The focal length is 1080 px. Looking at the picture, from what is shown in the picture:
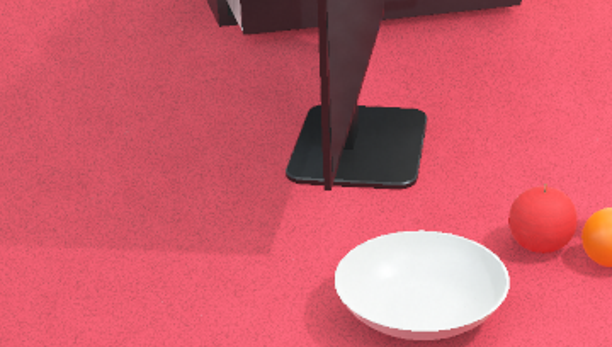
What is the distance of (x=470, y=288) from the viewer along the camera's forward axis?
45.13 inches

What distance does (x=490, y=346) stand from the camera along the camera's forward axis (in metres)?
1.07

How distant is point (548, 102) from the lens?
5.123ft

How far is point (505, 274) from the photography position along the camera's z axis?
110.9 centimetres

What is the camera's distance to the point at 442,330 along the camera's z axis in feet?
3.39

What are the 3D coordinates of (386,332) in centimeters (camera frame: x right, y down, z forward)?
(7.9, 15.7, 105.7)

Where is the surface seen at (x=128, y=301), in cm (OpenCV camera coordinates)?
(-18.8, 13.7, 117.0)

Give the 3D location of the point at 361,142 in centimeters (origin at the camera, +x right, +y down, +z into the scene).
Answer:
(7.4, -4.2, 145.1)

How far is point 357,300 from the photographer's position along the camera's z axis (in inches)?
44.39

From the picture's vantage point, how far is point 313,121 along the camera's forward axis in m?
1.51

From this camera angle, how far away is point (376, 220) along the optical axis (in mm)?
1295

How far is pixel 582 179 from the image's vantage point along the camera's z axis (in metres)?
1.36
